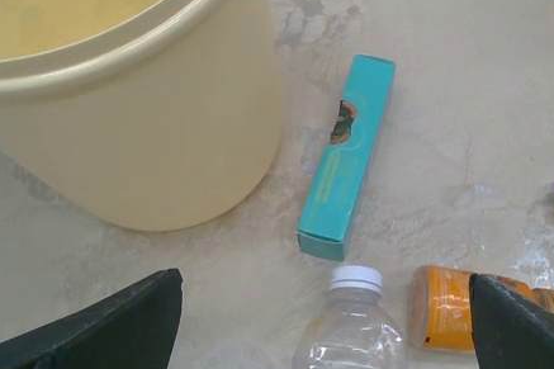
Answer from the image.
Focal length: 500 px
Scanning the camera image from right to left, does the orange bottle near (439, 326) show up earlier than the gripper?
Yes
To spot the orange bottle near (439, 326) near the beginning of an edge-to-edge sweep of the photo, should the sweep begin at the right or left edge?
Right
